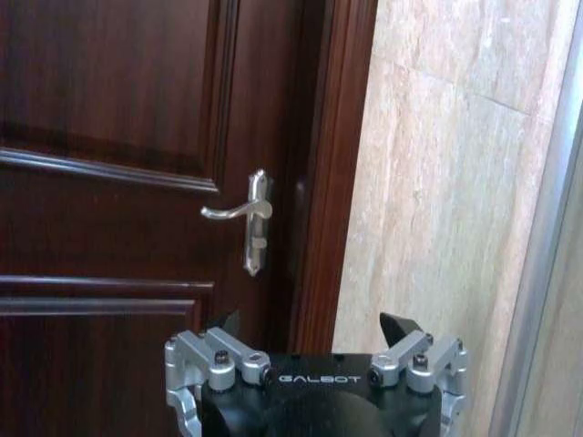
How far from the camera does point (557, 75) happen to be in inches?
25.96

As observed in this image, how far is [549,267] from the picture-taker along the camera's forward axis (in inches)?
26.94

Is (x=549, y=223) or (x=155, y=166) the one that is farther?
(x=549, y=223)

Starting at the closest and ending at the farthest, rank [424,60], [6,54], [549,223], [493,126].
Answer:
[6,54] < [424,60] < [493,126] < [549,223]

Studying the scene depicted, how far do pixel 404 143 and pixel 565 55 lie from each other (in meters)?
0.442

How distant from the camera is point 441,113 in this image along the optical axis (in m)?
0.563

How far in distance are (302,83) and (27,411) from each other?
2.031ft

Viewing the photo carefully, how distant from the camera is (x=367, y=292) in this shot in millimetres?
564

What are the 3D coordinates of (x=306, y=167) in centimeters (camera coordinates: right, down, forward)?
(1.5, -6.6, 50.8)

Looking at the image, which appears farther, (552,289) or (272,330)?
(552,289)

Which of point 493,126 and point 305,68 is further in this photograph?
point 493,126

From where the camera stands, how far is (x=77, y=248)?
0.474 m

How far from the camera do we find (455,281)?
641 millimetres

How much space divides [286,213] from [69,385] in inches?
17.08

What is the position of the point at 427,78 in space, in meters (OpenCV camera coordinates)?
(0.236, -0.193, 0.541)

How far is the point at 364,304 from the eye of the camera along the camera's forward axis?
565 mm

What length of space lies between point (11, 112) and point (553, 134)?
102.6cm

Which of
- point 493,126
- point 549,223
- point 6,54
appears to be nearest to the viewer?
point 6,54

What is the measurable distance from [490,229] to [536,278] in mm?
163

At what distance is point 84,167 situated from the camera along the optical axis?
0.460m

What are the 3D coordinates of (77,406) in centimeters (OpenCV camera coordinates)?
(-38.2, 24.4, 51.0)

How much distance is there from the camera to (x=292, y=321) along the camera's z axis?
526mm

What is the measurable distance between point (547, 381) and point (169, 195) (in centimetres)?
96.4
